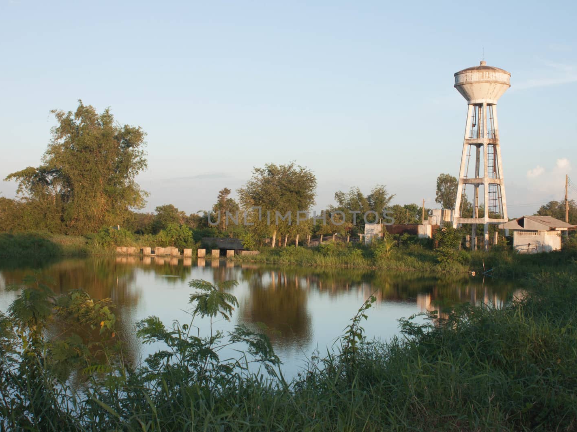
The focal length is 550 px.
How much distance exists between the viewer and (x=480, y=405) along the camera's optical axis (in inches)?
193

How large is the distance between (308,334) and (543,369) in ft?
18.2

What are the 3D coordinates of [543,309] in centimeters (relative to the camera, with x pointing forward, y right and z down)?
(971, 455, 167)

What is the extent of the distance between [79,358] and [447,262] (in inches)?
897

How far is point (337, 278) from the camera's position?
2318 cm

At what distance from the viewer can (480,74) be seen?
26658 millimetres

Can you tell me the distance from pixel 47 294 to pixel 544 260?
23.5 meters

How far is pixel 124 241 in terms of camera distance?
1400 inches

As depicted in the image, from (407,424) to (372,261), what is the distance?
24.1 m

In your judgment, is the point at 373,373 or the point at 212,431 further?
the point at 373,373

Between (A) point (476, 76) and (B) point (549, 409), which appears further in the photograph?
(A) point (476, 76)

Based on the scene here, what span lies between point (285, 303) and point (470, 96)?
675 inches

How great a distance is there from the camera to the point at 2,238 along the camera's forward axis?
101ft

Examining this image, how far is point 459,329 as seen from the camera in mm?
7283

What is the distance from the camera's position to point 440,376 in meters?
5.30

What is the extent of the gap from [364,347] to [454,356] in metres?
1.64

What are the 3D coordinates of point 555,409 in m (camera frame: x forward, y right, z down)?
(5.01, 2.46, 1.79)

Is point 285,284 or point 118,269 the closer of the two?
point 285,284

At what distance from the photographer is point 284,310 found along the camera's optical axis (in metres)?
14.1

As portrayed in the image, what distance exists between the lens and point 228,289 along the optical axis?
636cm

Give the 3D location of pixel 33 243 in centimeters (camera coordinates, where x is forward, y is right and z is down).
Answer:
(3204, -1471, 160)

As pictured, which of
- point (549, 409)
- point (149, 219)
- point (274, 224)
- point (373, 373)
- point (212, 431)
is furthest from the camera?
point (149, 219)

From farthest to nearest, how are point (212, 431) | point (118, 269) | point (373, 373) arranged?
point (118, 269) > point (373, 373) > point (212, 431)
